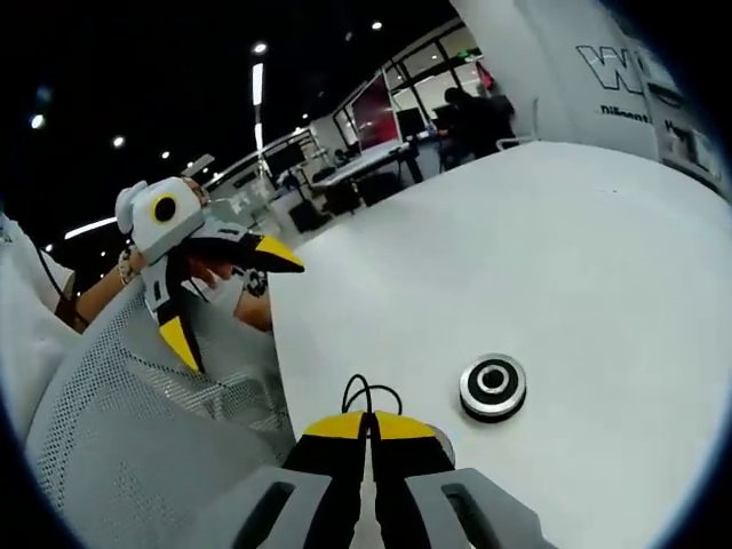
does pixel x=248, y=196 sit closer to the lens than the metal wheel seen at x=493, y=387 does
No.
